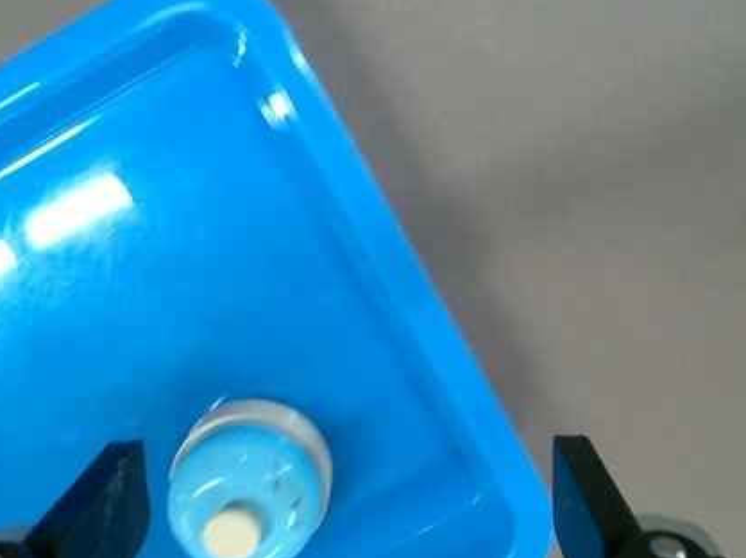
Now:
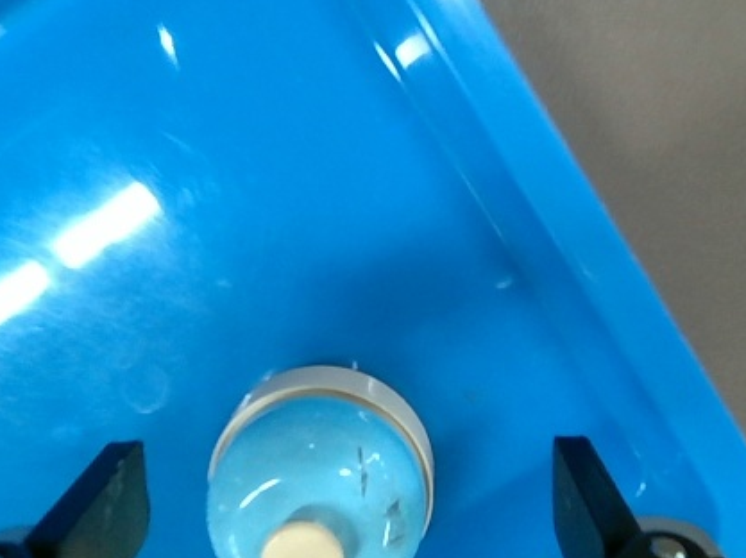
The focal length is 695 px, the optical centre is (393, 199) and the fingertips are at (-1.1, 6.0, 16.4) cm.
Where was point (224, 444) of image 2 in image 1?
[183, 452]
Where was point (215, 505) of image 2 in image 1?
[174, 496]
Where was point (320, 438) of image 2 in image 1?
[249, 454]
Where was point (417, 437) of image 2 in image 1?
[320, 453]
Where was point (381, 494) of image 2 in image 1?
[289, 493]
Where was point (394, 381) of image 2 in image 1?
[308, 411]
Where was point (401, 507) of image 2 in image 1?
[302, 502]
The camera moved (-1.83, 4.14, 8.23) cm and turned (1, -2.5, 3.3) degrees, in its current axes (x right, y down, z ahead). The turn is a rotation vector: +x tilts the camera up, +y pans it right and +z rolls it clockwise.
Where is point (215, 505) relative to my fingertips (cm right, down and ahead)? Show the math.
Match in image 1: (174, 496)
Lens distortion: small, but the parallax is too slight for a reliable depth
Estimated depth ~ 17.6 cm
Right of the camera = (x - centre x) * depth / focal length = (215 - 393) * 17.6 / 695 = -4.5 cm
Down from the camera = (y - centre y) * depth / focal length = (505 - 199) * 17.6 / 695 = 7.7 cm
Offset = (right, down, depth) - fingertips = (-4.5, 7.7, 17.6) - (-1.1, 6.0, 16.4) = (-3.4, 1.7, 1.2) cm
If I closed now, would that point be between the fingertips? no
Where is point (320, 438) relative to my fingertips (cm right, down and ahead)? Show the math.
Match in image 1: (249, 454)
Lens distortion: small
With the camera's turn undone = (249, 454) rotated by (-1, 2.5, -3.3) degrees = (295, 473)
Shift in y = 473 - 438 = 35 px
Pixels from centre = 473 - 199 = 274 px
Depth = (focal length * move down - pixels from centre * move ahead) / shift = (695 * 4.14 - 274 * 8.23) / 35 = (2877.3 - 2255.02) / 35 = 622.28 / 35 = 17.8 cm
Right of the camera = (x - centre x) * depth / focal length = (320 - 393) * 17.8 / 695 = -1.9 cm
Down from the camera = (y - centre y) * depth / focal length = (438 - 199) * 17.8 / 695 = 6.1 cm
Offset = (right, down, depth) - fingertips = (-1.9, 6.1, 17.8) - (-1.1, 6.0, 16.4) = (-0.8, 0.1, 1.4) cm
If I closed now, would that point be between the fingertips? maybe
